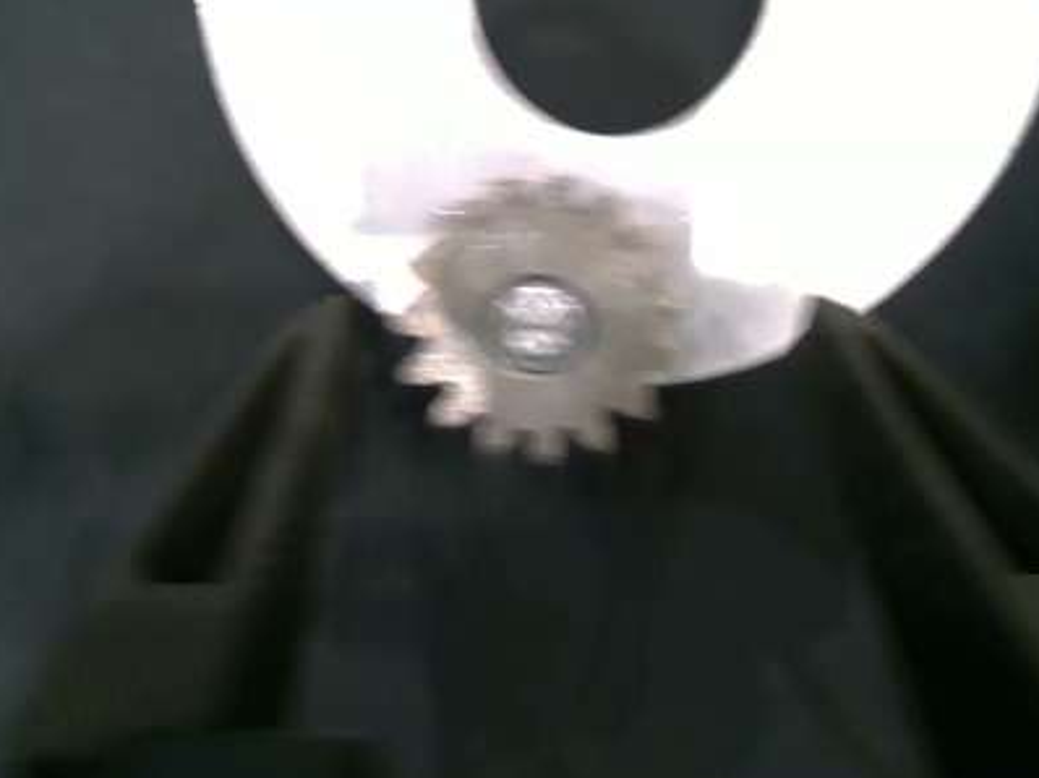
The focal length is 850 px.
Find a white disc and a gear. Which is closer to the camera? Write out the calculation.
White disc: at (831, 163), depth ≈ 13.9 cm
Gear: at (541, 319), depth ≈ 11.5 cm
Comparison: 11.5 < 13.9
Closer to the camera: gear
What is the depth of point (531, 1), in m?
0.143
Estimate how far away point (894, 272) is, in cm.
14.2
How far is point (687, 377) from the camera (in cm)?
15.0
